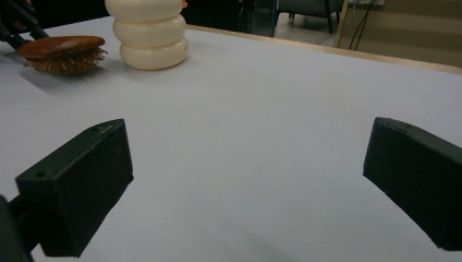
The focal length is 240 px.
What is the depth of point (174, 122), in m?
0.24
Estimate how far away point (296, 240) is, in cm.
13.7
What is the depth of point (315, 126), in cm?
22.7
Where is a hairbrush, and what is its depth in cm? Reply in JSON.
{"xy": [60, 49], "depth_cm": 29.1}
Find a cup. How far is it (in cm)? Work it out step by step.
Pixel: (152, 33)
Edge pixels: (116, 35), (183, 35)
Span in the image = 183 - 116 = 67 px
Physical span ≈ 9.3 cm
Distance = focal length × physical span / span in the image = 240 × 9.3 / 67 = 33.3 cm
